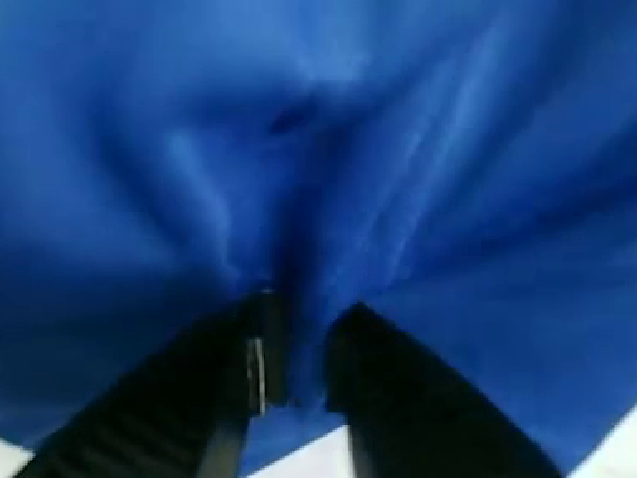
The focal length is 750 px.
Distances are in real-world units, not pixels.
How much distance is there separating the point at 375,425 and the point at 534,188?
0.159 feet

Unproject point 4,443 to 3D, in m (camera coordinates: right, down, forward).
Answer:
(-0.059, 0.038, 0.143)

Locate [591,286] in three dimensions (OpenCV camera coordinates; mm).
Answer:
(47, 8, 131)

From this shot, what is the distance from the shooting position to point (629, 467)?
0.486ft

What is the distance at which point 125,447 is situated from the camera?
0.095 meters

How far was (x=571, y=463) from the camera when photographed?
0.482 feet

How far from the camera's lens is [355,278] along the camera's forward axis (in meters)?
0.129

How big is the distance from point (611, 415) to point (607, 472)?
1.5 centimetres

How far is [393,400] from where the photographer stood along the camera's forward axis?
107 millimetres

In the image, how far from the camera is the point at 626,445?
0.477 ft

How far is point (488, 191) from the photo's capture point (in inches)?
4.86

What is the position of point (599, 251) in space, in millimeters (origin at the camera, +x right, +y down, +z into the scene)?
(48, 2, 128)

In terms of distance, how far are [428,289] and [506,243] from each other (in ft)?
0.052

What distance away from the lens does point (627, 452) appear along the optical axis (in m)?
0.147

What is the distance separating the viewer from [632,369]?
13.7cm

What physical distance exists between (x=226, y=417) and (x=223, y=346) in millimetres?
14

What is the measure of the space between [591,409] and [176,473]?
8.4 centimetres
